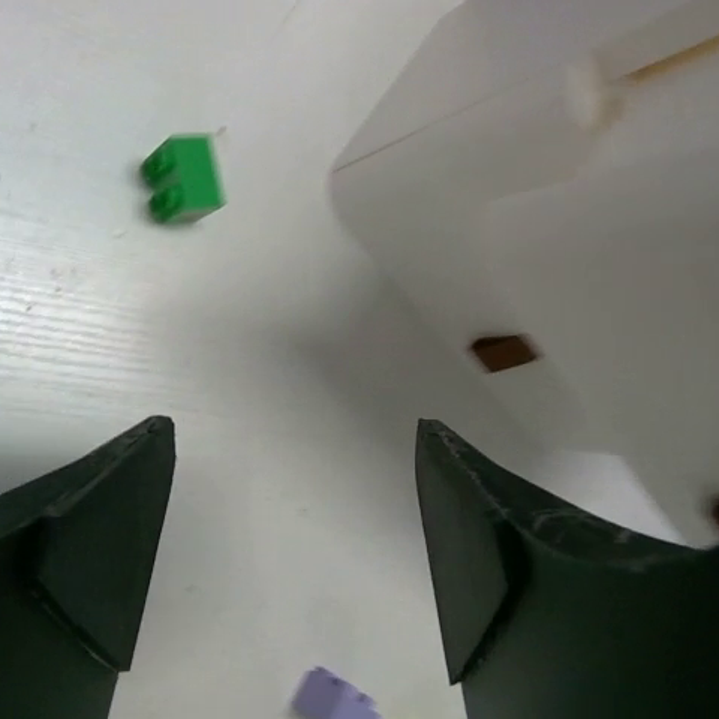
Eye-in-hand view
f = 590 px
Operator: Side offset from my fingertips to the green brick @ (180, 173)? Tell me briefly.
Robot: Something like 5.3 cm to the left.
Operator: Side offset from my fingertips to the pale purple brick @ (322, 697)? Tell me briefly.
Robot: Something like 1.0 cm to the right.
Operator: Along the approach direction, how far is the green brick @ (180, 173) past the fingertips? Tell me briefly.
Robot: 14.2 cm or so.
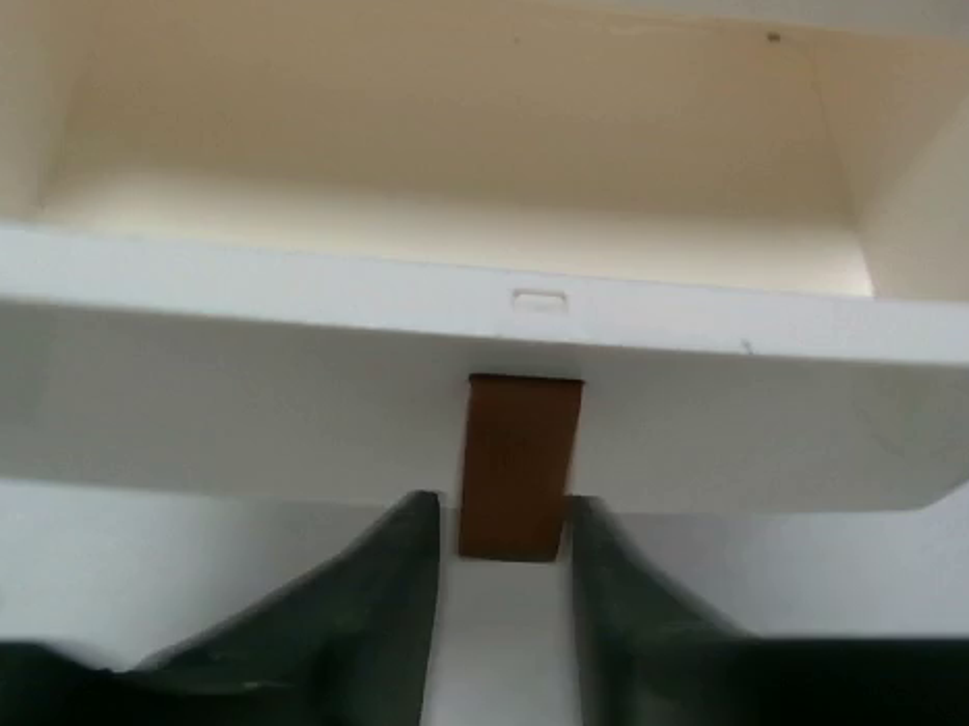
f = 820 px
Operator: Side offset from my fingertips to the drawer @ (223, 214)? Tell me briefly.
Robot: Something like 7.5 cm to the left.
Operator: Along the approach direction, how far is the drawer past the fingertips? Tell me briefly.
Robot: 9.1 cm or so.
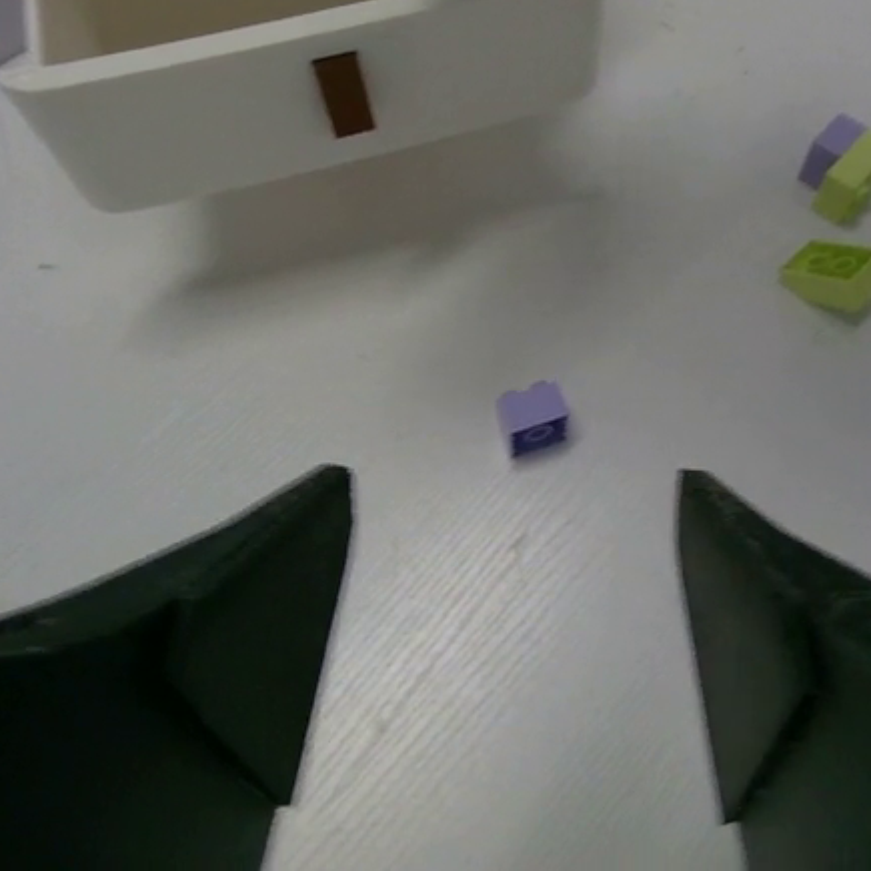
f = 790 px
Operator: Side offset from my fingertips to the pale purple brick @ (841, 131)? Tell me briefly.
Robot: Something like 18.2 cm to the right.
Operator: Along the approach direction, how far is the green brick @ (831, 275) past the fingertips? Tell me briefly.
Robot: 24.4 cm or so.
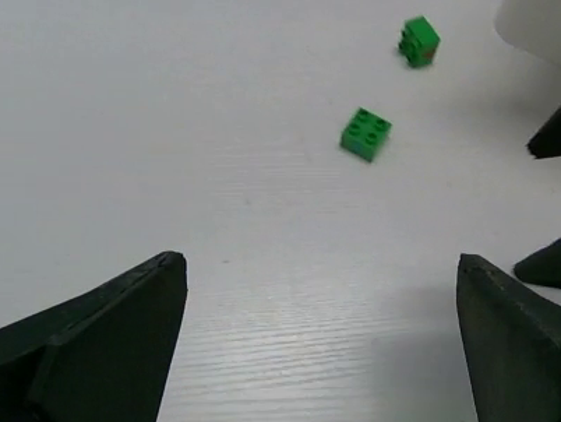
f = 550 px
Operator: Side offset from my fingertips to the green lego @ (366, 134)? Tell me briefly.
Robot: Something like 2.6 cm to the right.
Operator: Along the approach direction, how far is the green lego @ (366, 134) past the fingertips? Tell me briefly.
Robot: 24.7 cm or so.
